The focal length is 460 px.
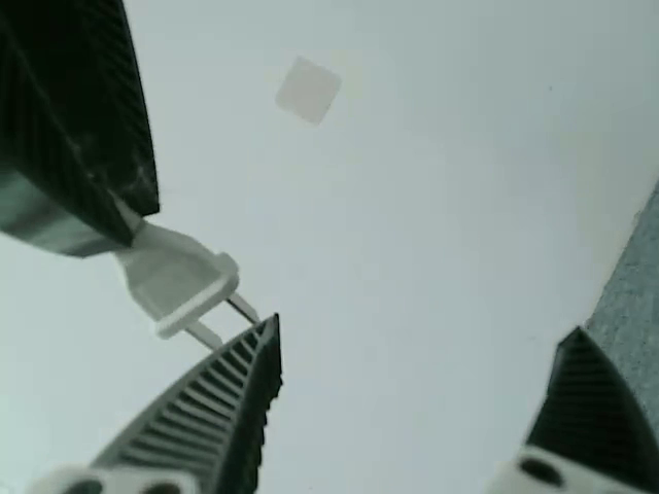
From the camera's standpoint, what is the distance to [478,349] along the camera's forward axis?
0.476 metres

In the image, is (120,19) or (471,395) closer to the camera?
(120,19)

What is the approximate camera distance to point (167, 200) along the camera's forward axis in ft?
1.687

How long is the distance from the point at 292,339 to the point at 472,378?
0.190 meters

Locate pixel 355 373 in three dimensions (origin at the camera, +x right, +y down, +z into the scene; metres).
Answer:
(0.030, 0.133, 0.491)

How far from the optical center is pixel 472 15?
1.547 ft

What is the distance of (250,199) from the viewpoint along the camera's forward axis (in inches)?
19.75

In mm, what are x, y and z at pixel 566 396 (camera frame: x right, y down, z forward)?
(47, 30, 92)

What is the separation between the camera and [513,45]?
46.7 centimetres

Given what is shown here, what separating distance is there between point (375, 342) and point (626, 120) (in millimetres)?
332

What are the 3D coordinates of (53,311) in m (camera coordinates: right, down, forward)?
(-0.312, 0.073, 0.532)

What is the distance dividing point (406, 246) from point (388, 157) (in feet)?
0.308

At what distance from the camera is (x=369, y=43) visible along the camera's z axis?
19.05 inches

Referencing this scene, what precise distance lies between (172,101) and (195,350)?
10.82 inches

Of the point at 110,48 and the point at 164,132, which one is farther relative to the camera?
the point at 164,132

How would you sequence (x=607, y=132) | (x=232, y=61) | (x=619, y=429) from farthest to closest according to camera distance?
(x=232, y=61) → (x=607, y=132) → (x=619, y=429)

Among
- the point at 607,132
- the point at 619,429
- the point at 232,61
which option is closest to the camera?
the point at 619,429

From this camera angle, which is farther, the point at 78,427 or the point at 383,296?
the point at 78,427

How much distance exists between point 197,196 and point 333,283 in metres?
0.177

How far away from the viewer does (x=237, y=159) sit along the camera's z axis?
0.503m

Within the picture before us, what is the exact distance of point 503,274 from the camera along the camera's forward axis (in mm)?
472

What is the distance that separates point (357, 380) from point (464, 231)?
7.55 inches

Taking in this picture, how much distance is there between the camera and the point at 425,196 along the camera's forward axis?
0.479 m
